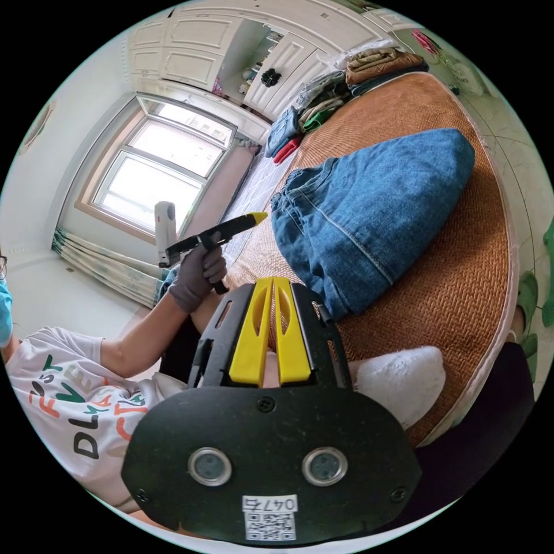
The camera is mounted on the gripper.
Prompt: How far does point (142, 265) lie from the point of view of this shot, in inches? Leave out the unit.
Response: 66

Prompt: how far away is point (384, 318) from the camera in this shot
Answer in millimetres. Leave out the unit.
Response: 140

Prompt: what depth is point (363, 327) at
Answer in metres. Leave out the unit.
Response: 0.16

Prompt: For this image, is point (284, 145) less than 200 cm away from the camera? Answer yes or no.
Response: Yes

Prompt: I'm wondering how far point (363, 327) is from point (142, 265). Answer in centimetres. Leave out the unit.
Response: 245

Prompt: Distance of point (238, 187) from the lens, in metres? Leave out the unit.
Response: 2.04

